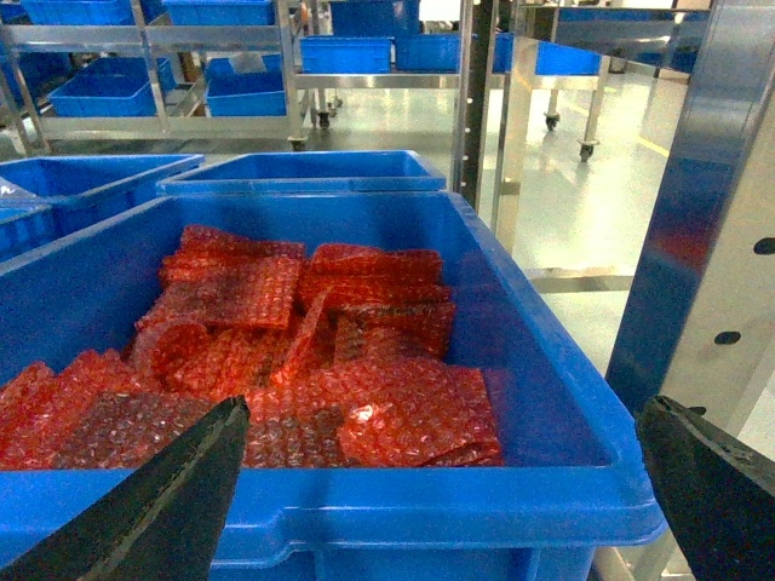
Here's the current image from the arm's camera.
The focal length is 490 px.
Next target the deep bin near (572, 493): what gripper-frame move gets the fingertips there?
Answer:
About 4.1 centimetres to the right, 4.6 centimetres down and 1.7 centimetres forward.
